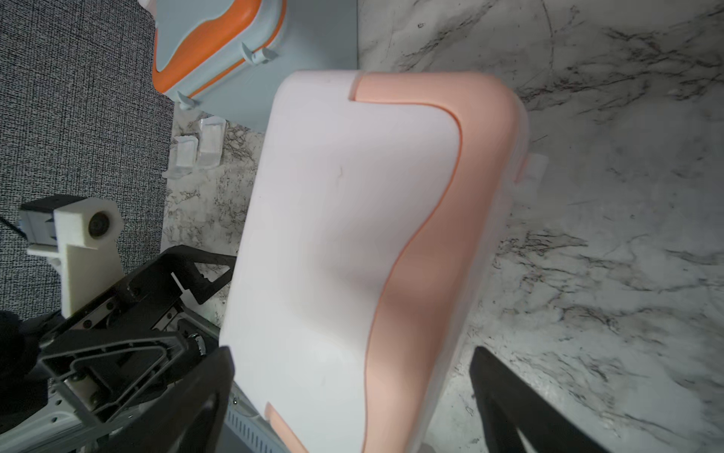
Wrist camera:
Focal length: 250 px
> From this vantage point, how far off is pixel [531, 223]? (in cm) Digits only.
22
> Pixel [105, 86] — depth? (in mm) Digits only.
579
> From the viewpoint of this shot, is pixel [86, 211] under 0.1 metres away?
No.
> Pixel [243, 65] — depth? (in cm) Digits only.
25
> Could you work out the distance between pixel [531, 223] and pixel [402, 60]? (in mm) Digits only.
218
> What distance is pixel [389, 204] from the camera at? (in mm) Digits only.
121
